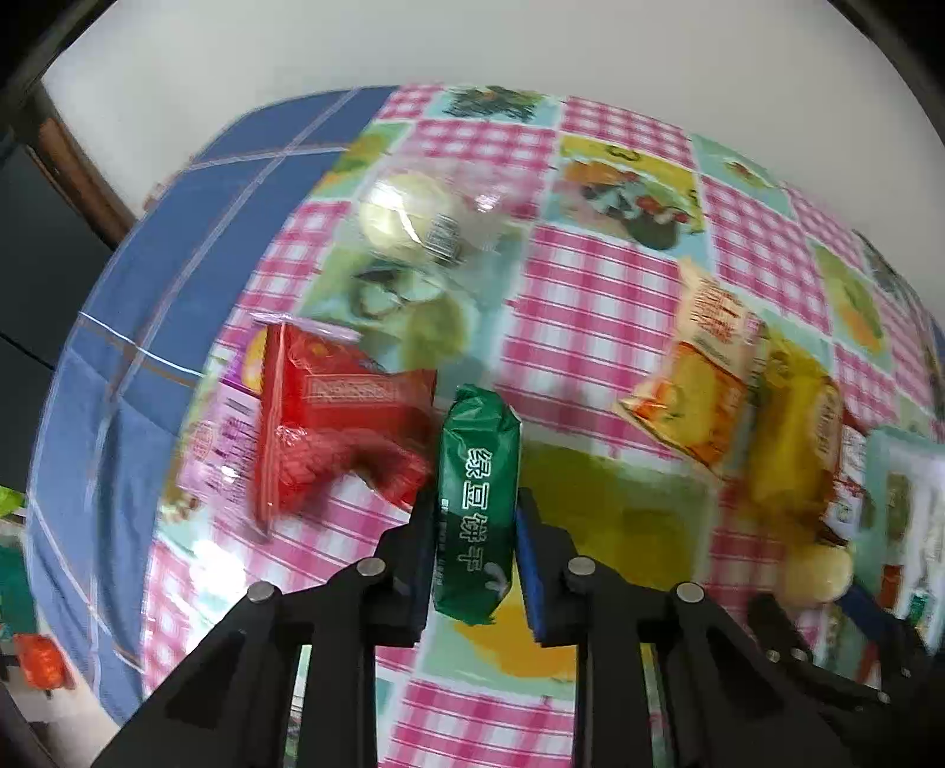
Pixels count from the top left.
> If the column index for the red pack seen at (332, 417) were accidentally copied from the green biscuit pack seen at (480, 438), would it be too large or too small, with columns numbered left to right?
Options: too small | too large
too large
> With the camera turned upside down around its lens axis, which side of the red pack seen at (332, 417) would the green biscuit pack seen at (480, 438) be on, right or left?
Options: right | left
left
